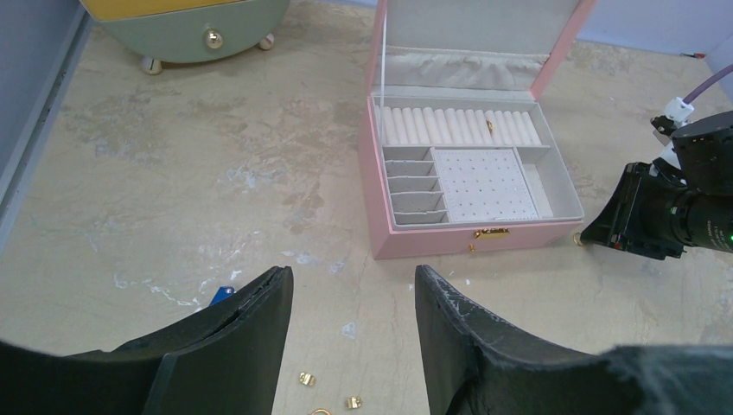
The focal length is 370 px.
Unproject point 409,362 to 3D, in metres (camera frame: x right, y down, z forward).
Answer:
(0.039, 0.158, 0.385)

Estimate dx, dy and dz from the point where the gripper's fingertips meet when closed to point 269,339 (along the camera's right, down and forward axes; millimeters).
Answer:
(-23, 13, -38)

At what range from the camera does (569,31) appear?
0.42 m

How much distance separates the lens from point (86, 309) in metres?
0.35

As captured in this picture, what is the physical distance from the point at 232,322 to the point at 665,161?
47.0 cm

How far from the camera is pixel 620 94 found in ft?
2.16

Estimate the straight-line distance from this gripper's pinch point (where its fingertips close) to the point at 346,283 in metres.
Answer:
0.27

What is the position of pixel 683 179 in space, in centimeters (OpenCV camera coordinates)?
(33.1, -3.4, 39.0)

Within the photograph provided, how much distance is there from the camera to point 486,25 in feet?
1.32

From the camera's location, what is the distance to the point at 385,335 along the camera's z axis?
39.3 centimetres

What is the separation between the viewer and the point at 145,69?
46.7 cm

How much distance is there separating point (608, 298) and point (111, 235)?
58.2 cm

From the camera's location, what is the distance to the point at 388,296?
1.352 ft

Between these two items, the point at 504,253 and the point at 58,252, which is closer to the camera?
the point at 58,252

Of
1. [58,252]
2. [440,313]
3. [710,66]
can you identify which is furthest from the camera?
[710,66]

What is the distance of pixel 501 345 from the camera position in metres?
0.07

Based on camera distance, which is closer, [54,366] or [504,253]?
[54,366]

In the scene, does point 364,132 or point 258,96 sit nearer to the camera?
point 364,132

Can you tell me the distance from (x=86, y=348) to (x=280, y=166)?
263mm

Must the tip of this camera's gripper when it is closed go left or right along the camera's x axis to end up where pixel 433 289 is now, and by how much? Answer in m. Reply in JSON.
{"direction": "right", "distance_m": 0.026}

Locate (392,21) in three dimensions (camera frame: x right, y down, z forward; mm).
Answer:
(21, -194, 378)

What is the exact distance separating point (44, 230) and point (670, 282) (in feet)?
2.46

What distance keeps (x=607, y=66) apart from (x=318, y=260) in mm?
659

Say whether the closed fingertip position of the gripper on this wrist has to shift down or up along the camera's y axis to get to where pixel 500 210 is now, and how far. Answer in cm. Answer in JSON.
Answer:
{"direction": "up", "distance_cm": 2.6}

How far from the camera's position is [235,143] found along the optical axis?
0.46 meters

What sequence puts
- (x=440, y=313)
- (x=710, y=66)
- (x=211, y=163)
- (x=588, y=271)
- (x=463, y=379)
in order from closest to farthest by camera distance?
(x=463, y=379) < (x=440, y=313) < (x=211, y=163) < (x=588, y=271) < (x=710, y=66)

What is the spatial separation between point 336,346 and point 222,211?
0.19 m
